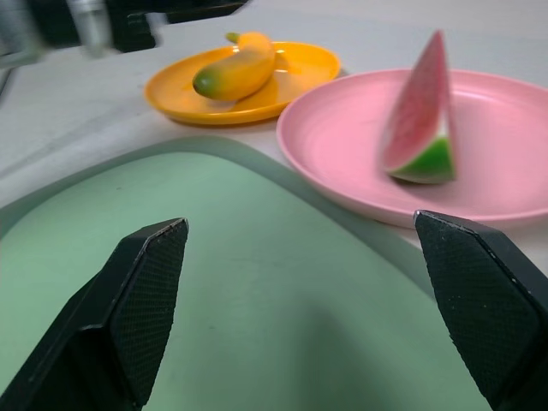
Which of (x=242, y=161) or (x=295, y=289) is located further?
(x=242, y=161)

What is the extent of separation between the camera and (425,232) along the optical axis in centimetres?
9.7

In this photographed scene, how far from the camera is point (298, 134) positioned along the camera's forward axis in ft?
0.841

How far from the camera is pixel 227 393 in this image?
128mm

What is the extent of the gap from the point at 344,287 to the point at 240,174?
114 millimetres

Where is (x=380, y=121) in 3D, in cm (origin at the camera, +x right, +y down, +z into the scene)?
(8.9, -6.7, 26.9)

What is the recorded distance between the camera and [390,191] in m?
0.206

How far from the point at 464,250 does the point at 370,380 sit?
74mm

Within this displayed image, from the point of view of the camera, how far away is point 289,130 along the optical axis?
25.2 centimetres

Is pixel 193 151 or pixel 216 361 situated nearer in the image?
pixel 216 361

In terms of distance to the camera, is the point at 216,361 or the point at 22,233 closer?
the point at 216,361

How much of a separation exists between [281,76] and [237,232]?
0.787 feet

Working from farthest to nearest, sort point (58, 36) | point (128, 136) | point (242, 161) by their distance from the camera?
point (128, 136)
point (242, 161)
point (58, 36)

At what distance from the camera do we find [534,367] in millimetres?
60

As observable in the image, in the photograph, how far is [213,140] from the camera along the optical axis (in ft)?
0.924

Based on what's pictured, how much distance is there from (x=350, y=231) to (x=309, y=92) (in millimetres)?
144

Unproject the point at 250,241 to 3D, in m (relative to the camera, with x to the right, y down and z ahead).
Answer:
(-0.011, 0.020, 0.191)

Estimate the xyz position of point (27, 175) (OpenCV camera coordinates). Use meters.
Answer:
(-0.205, -0.025, 0.283)

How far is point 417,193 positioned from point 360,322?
9.5cm

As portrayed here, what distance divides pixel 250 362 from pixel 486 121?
0.789 ft

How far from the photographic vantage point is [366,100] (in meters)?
0.293

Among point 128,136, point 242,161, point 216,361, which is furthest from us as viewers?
point 128,136

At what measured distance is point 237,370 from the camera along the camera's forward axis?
0.441ft
